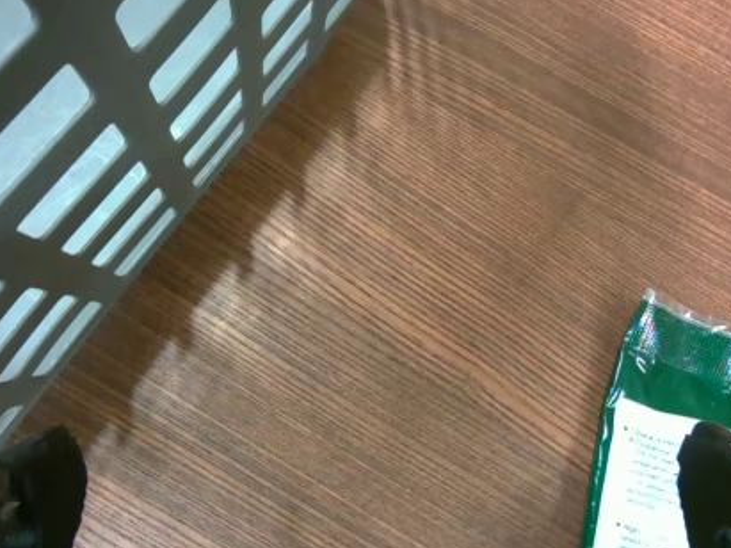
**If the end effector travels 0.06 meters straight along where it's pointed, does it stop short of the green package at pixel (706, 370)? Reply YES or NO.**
YES

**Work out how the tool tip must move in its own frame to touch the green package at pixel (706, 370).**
right 134 millimeters; down 76 millimeters; forward 122 millimeters

